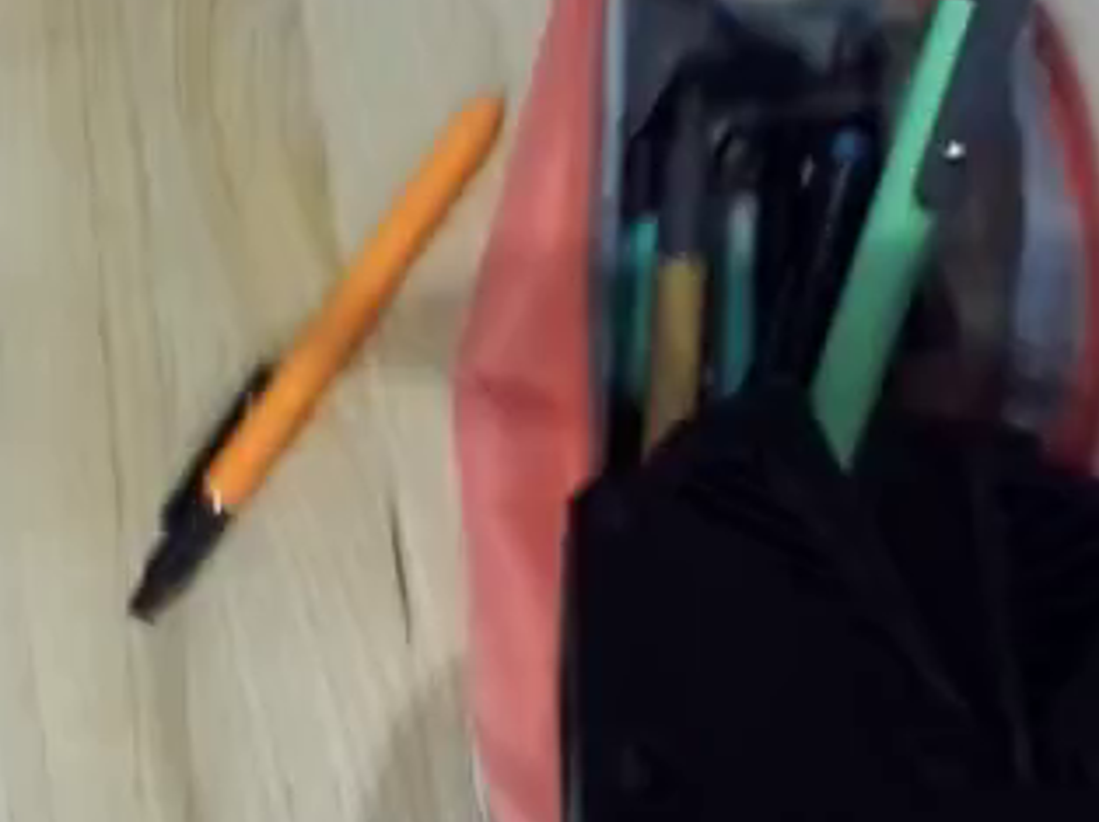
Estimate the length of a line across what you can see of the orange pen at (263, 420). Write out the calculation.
Physical size ≈ 14.3 cm
Edges: (131, 608), (491, 96)
Size in pixels = sqrt((491 - 131)^2 + (608 - 96)^2) = 626 px
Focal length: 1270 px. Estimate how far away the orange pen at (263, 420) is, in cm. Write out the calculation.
Depth = focal length * physical size / size in pixels = 1270 * 14.3 / 626 = 29.0 cm
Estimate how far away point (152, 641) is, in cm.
29.6
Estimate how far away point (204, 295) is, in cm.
30.3
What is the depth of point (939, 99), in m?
0.184
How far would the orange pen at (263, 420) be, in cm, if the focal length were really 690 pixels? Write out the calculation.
Depth = focal length * physical size / size in pixels = 690 * 14.3 / 626 = 15.8 cm
